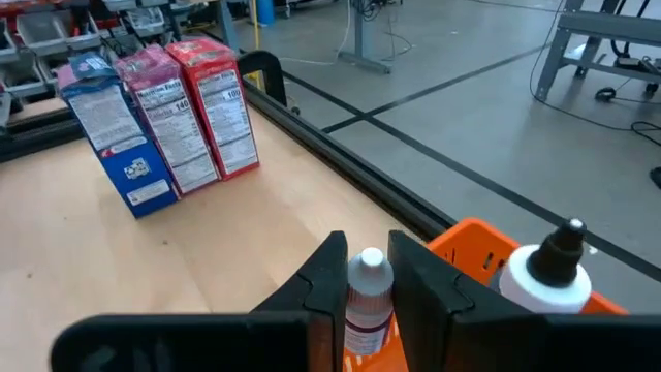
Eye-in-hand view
Q: For this image, determine the depth of the small bottle at pixel (363, 300). [centimetres] A rough figure will do. Reply in plain English.
A: The small bottle at pixel (363, 300) sits about 9 cm away.
Q: Please report the distance between the lens and pixel (394, 193). [centimetres] A rough figure will do. Reply in plain English.
A: Close to 28 cm.
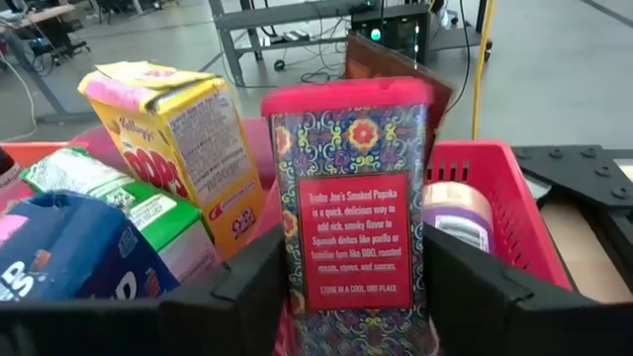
Q: For this image, determine the depth of pixel (577, 80). [centimetres] A rough figure will do. Reply in plain English.
A: Pixel (577, 80) sits about 194 cm away.
Q: Please report the distance between the lens and the red tray at pixel (504, 188). [centimetres] A rough figure will do. Reply in plain English.
A: Close to 19 cm.
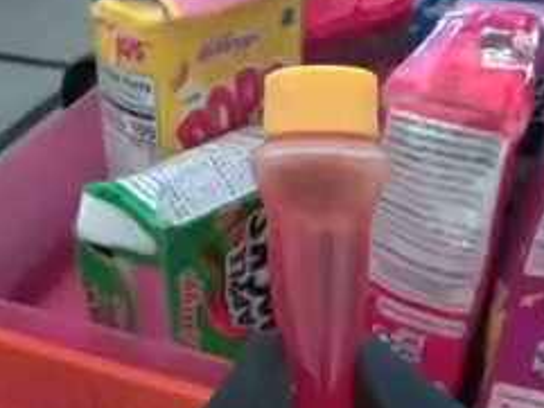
Q: For this image, determine the depth of pixel (375, 303). [centimetres] A rough figure will do. Reply in plain English.
A: Pixel (375, 303) sits about 22 cm away.
Q: Please report the distance between the lens and the slim red bottle at pixel (319, 251). [centimetres] A rough figure will do. Reply in plain English.
A: Close to 10 cm.
